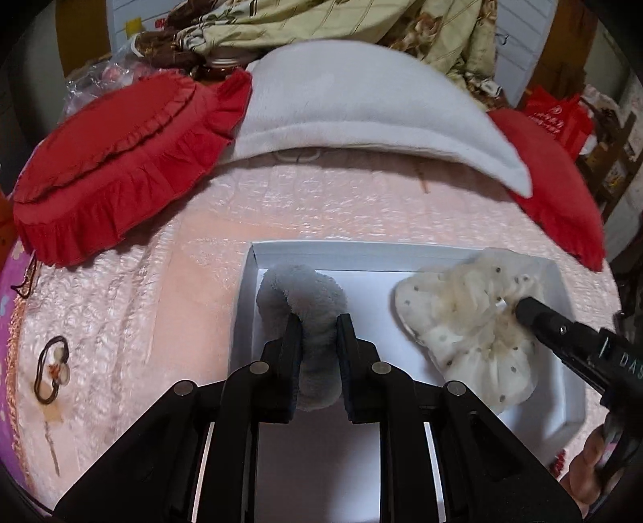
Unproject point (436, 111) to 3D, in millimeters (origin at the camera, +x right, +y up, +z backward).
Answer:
(125, 160, -203)

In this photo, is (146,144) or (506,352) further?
(146,144)

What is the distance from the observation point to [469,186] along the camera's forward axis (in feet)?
0.909

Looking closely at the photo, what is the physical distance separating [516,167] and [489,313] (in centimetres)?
22.7

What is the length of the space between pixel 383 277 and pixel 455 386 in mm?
131

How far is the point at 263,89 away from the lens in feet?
0.658

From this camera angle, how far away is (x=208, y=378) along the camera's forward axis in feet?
0.461

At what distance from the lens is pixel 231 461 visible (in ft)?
0.132

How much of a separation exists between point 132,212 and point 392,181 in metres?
0.257

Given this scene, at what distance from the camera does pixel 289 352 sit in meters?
0.088

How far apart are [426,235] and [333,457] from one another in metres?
0.203

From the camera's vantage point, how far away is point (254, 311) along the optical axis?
166 millimetres

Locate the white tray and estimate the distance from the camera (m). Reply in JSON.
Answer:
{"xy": [250, 273], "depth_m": 0.161}

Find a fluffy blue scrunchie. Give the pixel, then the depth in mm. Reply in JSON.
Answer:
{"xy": [305, 299], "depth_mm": 113}

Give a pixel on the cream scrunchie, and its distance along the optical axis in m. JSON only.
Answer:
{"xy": [470, 317], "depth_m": 0.139}

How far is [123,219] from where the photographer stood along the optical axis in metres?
0.150

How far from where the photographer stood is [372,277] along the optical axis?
19.1 cm

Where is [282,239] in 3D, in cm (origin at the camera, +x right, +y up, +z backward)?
(-2.9, 2.0, -20.1)

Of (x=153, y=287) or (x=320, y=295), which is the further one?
(x=153, y=287)

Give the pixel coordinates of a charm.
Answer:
(52, 368)

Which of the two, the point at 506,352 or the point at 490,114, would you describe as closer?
the point at 506,352

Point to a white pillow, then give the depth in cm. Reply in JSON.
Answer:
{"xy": [361, 105], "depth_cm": 20.2}
